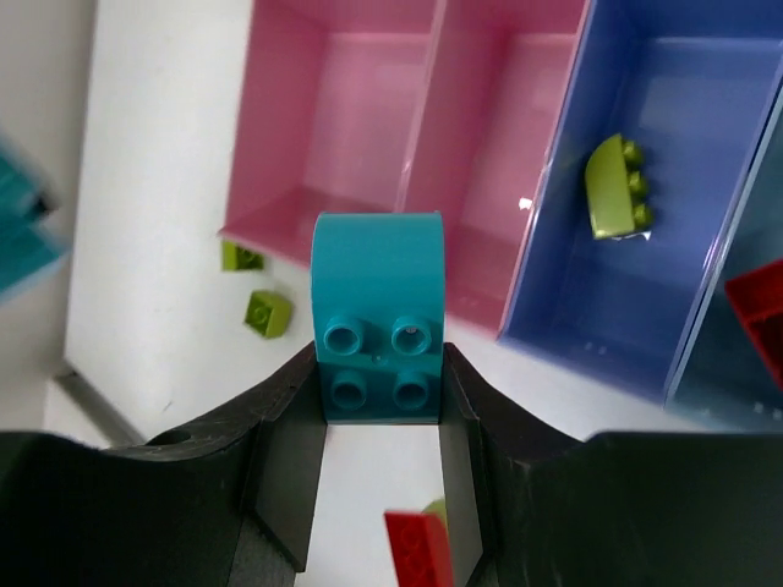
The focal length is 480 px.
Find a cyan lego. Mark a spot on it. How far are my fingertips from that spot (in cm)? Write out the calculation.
Where the fingertips would meet: pixel (383, 351), depth ≈ 14.9 cm
Cyan lego: pixel (379, 265), depth ≈ 11.3 cm
Forward = object depth − fingertip depth = 11.3 − 14.9 = -3.6 cm
Right of the fingertips ≈ 0.1 cm
Down from the fingertips ≈ -2.5 cm
Straight-line distance = √(forward² + right² + down²) = √((-3.6)² + 0.1² + (-2.5)²) = 4.4 cm
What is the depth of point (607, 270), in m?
0.266
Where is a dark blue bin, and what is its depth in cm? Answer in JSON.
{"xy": [678, 76], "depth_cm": 24.1}
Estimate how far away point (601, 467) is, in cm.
3.3
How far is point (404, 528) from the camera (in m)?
0.288
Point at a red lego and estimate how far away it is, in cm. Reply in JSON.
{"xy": [417, 535], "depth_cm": 28.3}
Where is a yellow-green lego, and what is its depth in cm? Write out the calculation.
Pixel: (616, 184)
Edges: (609, 138), (624, 235)
Apparent span = √((624 − 609)² + (235 − 138)²) = 98 px
Real span ≈ 4.8 cm
Depth = focal length × real span ÷ apparent span = 480 × 4.8 ÷ 98 = 23.5 cm
